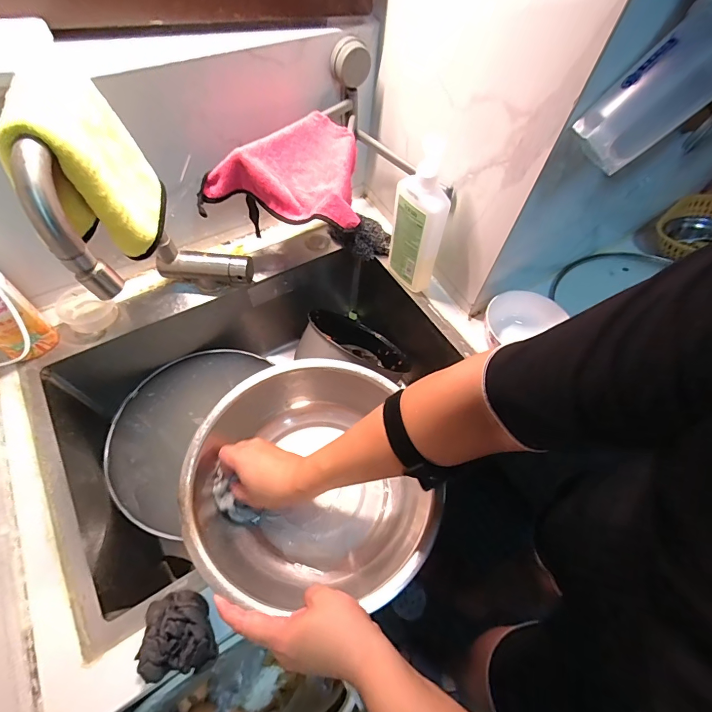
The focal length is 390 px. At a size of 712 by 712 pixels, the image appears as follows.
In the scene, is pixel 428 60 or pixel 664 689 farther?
pixel 428 60

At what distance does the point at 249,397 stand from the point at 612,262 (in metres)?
0.703

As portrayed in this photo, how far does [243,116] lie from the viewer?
1.826 feet

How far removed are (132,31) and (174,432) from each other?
0.548 meters

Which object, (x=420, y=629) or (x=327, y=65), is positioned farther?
(x=420, y=629)

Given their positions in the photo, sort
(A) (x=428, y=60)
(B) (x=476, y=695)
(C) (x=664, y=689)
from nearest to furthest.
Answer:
(C) (x=664, y=689)
(B) (x=476, y=695)
(A) (x=428, y=60)

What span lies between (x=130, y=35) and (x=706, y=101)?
0.622 metres

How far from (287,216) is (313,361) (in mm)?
225

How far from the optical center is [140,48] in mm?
481

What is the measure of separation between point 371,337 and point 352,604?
0.525 metres

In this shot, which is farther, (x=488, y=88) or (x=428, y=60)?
(x=488, y=88)

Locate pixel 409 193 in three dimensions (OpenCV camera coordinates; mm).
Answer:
(74, -222, 526)

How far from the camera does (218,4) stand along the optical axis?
471 mm

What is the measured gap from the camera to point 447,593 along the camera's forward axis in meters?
1.060

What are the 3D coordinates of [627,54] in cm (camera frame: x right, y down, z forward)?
(24.5, -27.2, 34.8)

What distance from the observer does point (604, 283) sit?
2.368 feet

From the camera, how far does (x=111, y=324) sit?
593 millimetres

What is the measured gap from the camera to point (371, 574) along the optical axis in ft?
1.378

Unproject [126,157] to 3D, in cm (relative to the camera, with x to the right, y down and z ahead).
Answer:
(-24.0, -20.8, 40.3)

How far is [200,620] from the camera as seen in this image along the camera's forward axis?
0.395 meters

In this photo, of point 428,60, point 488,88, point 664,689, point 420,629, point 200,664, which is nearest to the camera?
point 664,689

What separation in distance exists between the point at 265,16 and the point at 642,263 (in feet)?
2.435

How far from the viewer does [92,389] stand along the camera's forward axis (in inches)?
25.32
